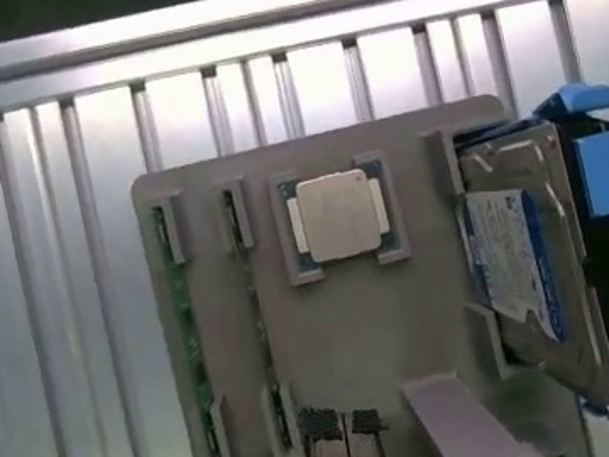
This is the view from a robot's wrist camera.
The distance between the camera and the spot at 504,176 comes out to 27 cm.
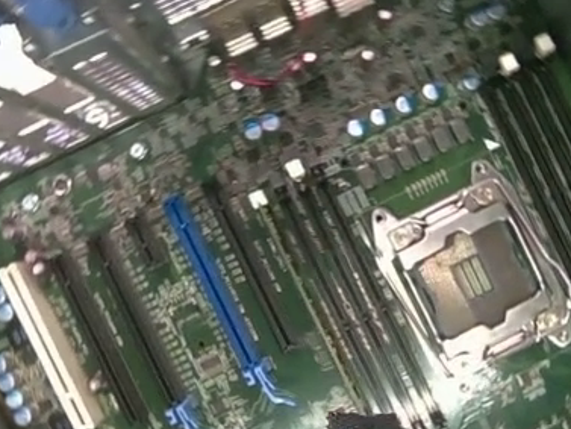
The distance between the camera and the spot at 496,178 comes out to 29 cm.
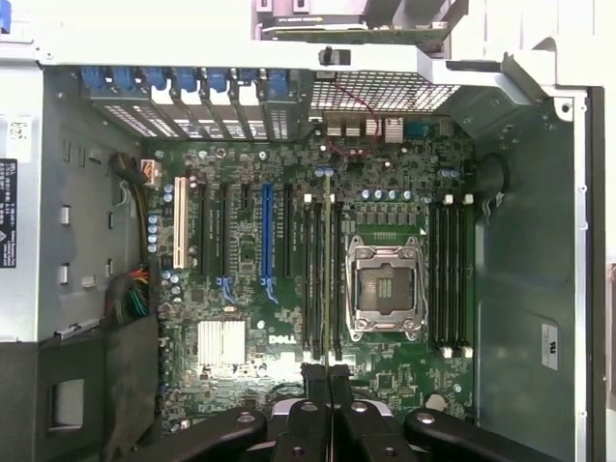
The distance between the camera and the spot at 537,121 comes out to 27 cm.
